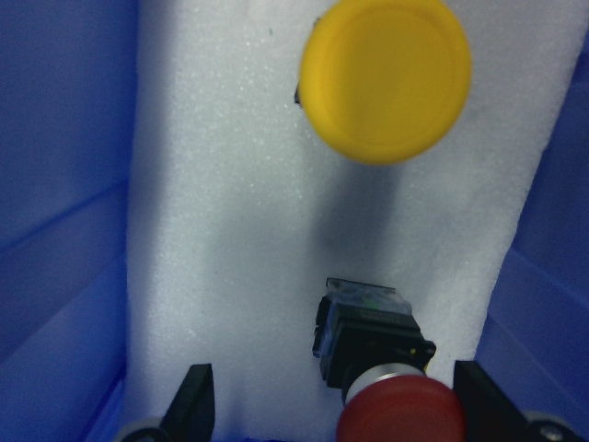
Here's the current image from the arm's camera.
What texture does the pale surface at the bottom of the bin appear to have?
Slightly speckled and grainy

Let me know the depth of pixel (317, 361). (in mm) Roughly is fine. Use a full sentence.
From the look of it, pixel (317, 361) is 205 millimeters from the camera.

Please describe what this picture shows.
The picture shows a view down into a blue-sided bin with a pale floor, containing a yellow round-topped object and a red round-topped object with a black base, with dark gripper fingers at the lower edge.

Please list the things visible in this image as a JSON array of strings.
["yellow round-topped object", "red round-topped object with a black base", "blue bin sides", "pale bin floor", "black gripper fingers"]

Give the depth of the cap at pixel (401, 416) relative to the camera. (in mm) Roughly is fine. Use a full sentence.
The z-distance from the camera to the cap at pixel (401, 416) is 118 millimeters.

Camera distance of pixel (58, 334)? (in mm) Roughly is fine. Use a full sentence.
The camera is separated from pixel (58, 334) by 148 millimeters.

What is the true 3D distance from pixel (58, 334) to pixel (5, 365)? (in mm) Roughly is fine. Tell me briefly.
Straight-line distance, pixel (58, 334) to pixel (5, 365): 28 millimeters.

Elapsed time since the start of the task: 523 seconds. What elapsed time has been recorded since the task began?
523 seconds

